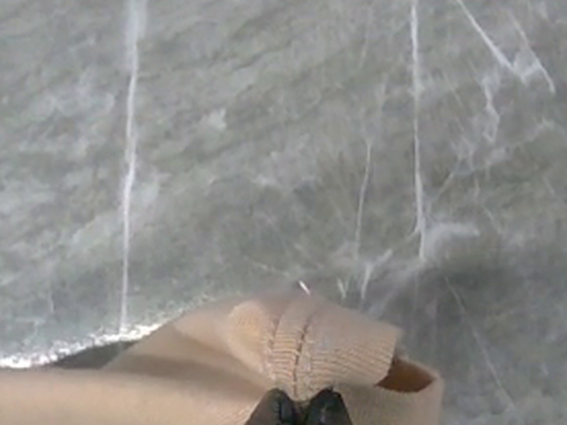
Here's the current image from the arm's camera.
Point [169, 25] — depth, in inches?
13.2 in
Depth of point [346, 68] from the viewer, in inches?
12.6 in
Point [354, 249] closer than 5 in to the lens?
no
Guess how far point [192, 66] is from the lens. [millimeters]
331 mm
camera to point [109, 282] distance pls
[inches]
13.0 in
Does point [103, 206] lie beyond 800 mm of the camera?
no
